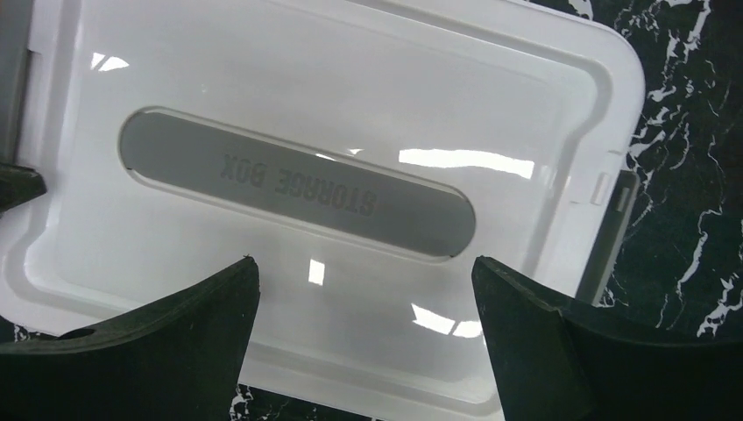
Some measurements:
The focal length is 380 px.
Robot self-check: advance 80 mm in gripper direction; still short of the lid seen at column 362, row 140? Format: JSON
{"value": false}
